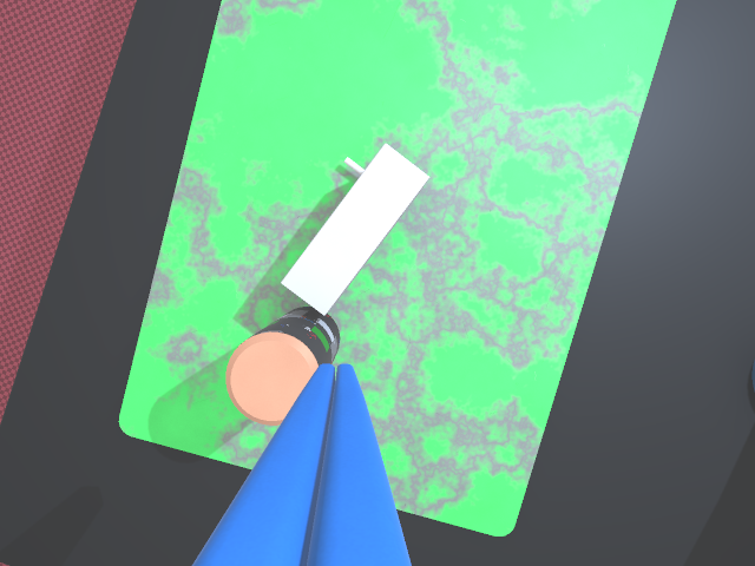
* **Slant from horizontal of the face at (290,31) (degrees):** 0
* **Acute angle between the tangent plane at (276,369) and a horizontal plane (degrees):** 0
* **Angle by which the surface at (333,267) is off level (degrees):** 0
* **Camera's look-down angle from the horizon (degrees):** 86
